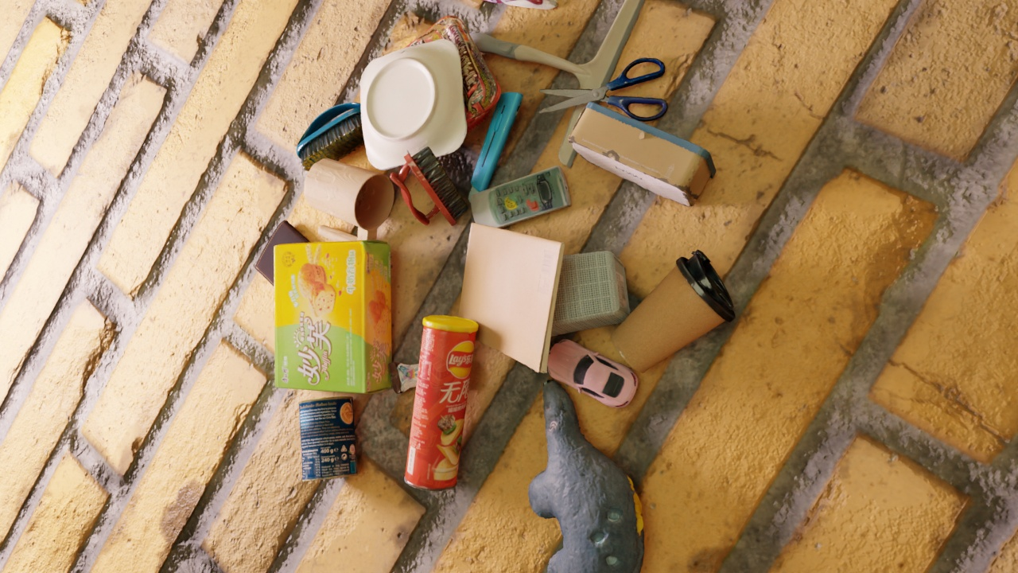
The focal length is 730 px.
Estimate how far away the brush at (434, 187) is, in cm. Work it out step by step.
Edges: (406, 153), (455, 224)
Actual size across the line of sight: about 11.4 cm
Apparent size = sqrt((455 - 406)^2 + (224 - 153)^2) = 86 px
Distance = focal length * actual size / apparent size = 730 * 11.4 / 86 = 96.8 cm
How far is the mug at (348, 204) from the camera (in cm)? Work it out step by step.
Edges: (308, 170), (387, 218)
Actual size across the line of sight: about 13.6 cm
Apparent size = sqrt((387 - 308)^2 + (218 - 170)^2) = 92 px
Distance = focal length * actual size / apparent size = 730 * 13.6 / 92 = 107.9 cm
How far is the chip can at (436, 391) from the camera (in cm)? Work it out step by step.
Edges: (451, 316), (430, 489)
Actual size across the line of sight: about 22.4 cm
Apparent size = sqrt((451 - 430)^2 + (489 - 316)^2) = 174 px
Distance = focal length * actual size / apparent size = 730 * 22.4 / 174 = 94.0 cm
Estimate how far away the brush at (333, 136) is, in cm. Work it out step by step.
Edges: (296, 153), (361, 120)
Actual size across the line of sight: about 10.9 cm
Apparent size = sqrt((361 - 296)^2 + (153 - 120)^2) = 73 px
Distance = focal length * actual size / apparent size = 730 * 10.9 / 73 = 109.0 cm
